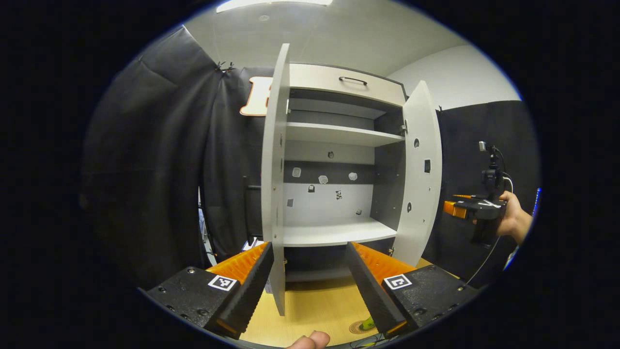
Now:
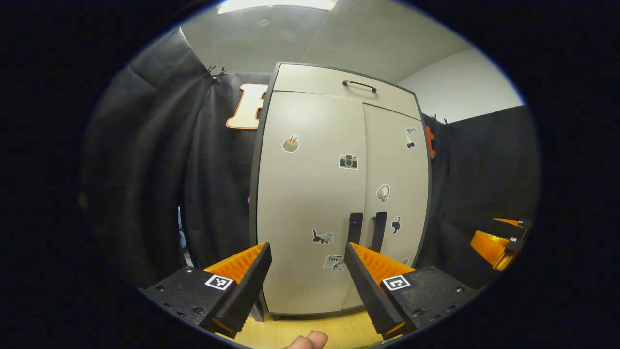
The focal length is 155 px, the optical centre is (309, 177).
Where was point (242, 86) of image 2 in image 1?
[251, 79]
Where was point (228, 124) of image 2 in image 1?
[242, 112]
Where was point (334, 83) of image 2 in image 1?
[331, 78]
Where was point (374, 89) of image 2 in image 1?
[365, 83]
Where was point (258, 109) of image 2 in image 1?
[267, 98]
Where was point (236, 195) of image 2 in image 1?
[250, 172]
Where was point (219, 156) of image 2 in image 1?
[235, 140]
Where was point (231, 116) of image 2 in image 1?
[244, 105]
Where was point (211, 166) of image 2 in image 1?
[228, 149]
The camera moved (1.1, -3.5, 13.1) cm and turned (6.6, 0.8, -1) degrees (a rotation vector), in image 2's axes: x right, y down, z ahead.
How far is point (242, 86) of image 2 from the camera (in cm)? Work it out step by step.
Same point in image 1: (251, 79)
Lens distortion: too large to triangulate
Depth ≈ 62.9 cm
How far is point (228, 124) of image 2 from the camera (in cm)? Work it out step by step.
Same point in image 1: (242, 112)
Lens distortion: too large to triangulate
Depth ≈ 61.1 cm
